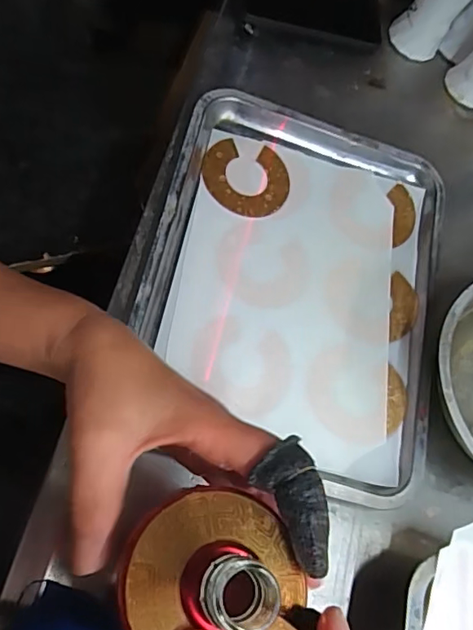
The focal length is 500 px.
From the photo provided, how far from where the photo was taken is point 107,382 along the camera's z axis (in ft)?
0.748

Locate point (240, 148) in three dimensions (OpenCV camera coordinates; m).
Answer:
(0.001, -0.154, 0.502)

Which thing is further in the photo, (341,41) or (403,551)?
(341,41)

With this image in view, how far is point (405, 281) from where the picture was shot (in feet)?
1.612

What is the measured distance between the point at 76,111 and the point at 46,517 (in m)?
0.534

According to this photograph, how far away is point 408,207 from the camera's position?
0.526 m

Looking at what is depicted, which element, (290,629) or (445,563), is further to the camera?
(445,563)

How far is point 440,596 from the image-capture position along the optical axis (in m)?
0.336

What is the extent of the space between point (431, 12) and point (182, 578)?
2.078ft

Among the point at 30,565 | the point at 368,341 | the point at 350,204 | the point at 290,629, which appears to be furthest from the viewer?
the point at 350,204

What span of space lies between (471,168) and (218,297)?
341 mm

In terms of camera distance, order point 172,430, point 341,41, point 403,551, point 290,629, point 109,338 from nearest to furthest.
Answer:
point 290,629
point 172,430
point 109,338
point 403,551
point 341,41

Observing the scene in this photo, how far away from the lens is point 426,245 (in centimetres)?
51.2

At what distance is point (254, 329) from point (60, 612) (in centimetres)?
25.3

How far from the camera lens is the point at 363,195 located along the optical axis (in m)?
0.517

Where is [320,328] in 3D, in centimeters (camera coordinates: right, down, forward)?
(7.1, 1.5, 44.9)

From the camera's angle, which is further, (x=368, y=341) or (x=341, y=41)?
(x=341, y=41)

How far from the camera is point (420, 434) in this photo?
16.36 inches

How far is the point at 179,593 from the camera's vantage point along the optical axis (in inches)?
7.18

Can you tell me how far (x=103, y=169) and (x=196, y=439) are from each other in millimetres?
491

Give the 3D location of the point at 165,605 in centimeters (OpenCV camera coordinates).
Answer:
(-2.8, 11.2, 18.0)

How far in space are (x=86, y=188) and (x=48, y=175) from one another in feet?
0.161

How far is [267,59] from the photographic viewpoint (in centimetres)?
54.9
